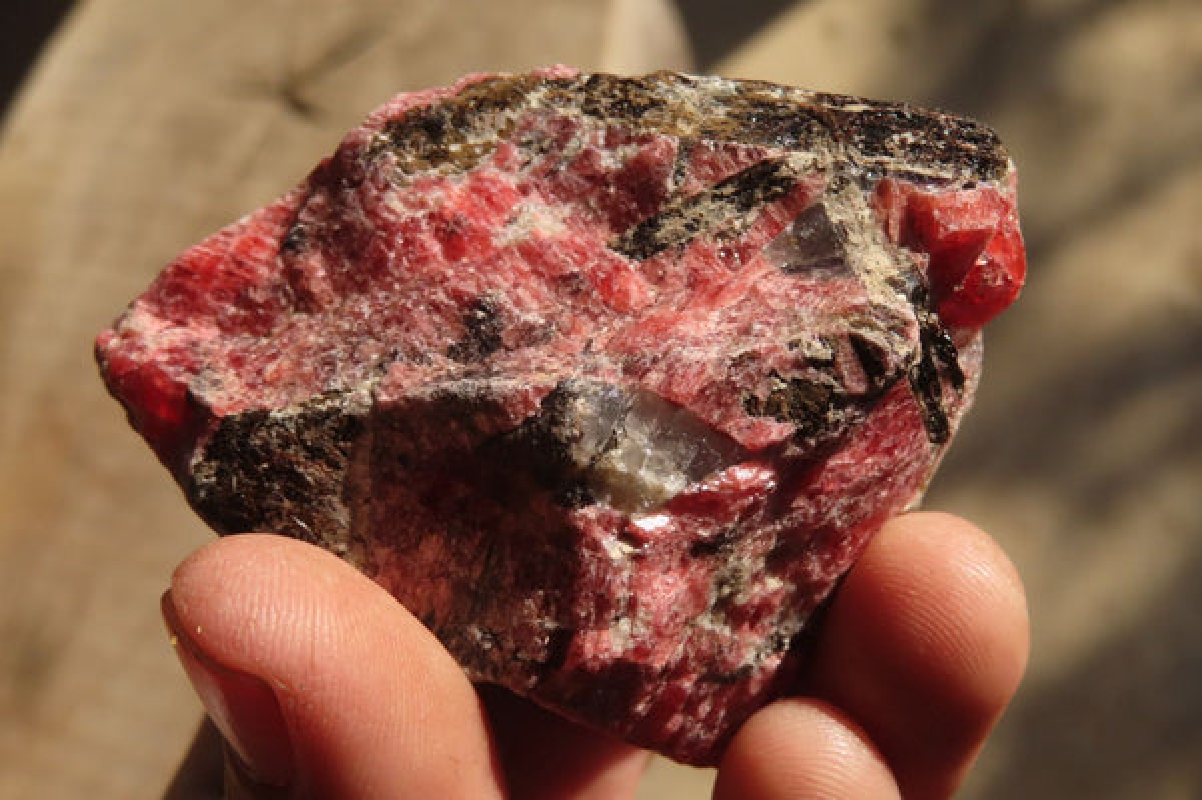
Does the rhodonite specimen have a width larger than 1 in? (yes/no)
Yes.
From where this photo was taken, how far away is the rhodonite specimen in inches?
5.4 in.
